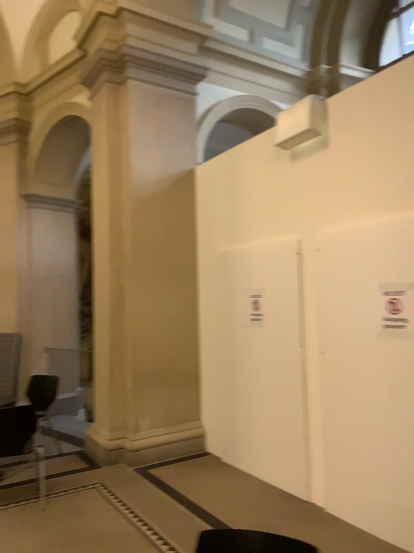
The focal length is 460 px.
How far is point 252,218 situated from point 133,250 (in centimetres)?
130

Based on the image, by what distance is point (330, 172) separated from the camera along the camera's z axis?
3514 millimetres

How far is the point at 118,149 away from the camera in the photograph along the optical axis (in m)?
4.93

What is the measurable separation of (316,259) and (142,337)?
2.08 metres

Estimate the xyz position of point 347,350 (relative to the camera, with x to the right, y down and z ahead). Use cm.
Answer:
(100, 54, 330)

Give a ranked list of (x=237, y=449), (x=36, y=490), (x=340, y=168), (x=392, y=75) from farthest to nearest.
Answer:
1. (x=237, y=449)
2. (x=36, y=490)
3. (x=340, y=168)
4. (x=392, y=75)

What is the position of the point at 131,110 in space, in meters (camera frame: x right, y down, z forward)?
(-0.82, -1.77, 4.93)

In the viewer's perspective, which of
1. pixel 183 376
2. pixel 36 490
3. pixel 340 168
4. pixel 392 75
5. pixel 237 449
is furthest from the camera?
pixel 183 376

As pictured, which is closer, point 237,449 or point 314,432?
point 314,432

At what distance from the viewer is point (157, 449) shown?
4.66 m

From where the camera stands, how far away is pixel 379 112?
3.14 m

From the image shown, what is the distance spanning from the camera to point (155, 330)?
4.84m

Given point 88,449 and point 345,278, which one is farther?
point 88,449

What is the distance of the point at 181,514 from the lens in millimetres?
3418

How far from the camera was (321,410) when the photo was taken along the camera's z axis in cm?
352

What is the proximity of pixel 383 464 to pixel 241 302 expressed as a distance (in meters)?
1.89

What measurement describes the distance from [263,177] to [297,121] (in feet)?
2.25

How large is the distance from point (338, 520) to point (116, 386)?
2.46 meters

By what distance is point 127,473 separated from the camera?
4227mm

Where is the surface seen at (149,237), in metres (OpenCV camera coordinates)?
(-0.63, -0.39, 4.87)

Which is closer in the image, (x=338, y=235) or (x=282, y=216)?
(x=338, y=235)

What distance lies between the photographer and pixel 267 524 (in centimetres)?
323

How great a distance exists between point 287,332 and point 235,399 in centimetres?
105
